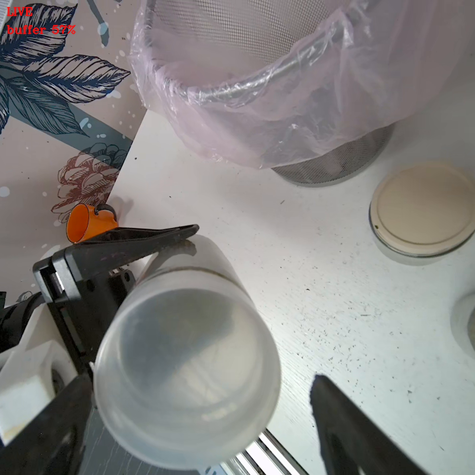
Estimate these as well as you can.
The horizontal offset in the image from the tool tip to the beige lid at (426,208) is 20.3 cm right.
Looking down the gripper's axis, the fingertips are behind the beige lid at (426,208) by 16.5 cm.
